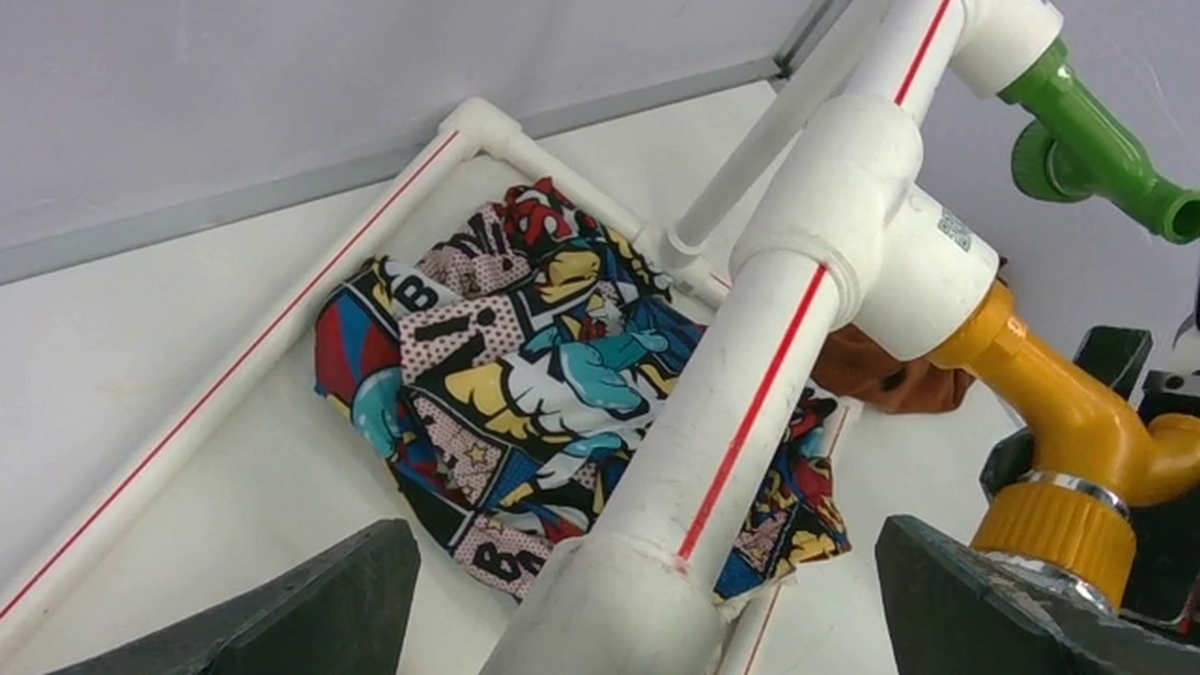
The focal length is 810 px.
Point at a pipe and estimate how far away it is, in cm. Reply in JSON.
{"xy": [679, 505], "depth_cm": 14.8}
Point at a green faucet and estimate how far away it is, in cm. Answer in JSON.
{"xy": [1081, 159], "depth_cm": 31.5}
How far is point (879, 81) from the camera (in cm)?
22.5
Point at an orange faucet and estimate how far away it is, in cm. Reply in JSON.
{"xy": [1113, 464], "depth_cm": 21.7}
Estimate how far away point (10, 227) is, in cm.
48.2
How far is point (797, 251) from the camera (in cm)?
18.6
